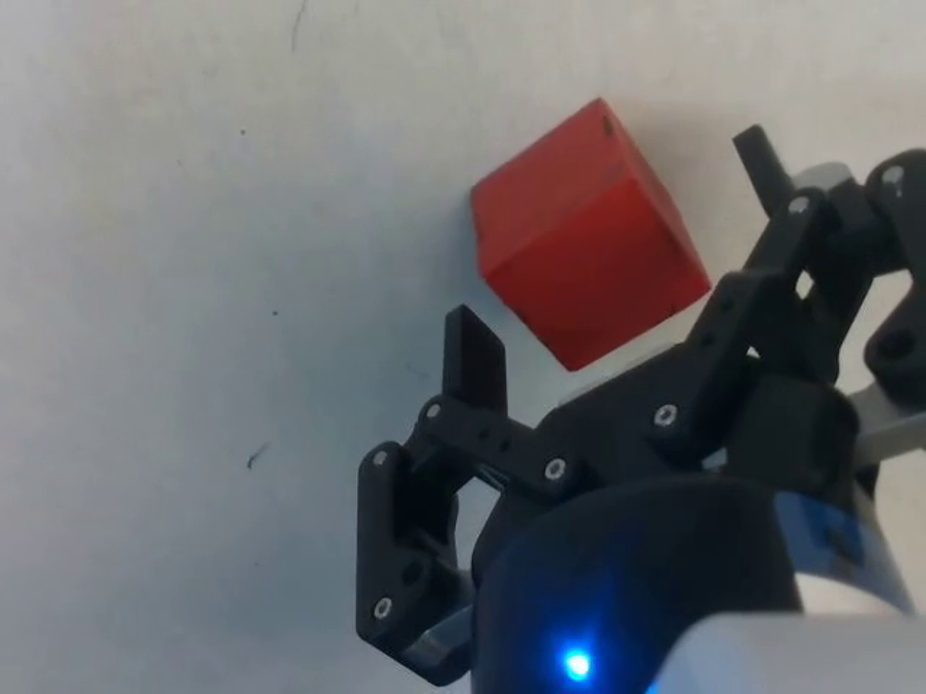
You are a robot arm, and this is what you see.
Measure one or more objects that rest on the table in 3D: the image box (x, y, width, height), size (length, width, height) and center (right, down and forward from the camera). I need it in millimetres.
red cube: [472, 100, 238, 270], [50, 46, 53], [37, -35, 262] mm

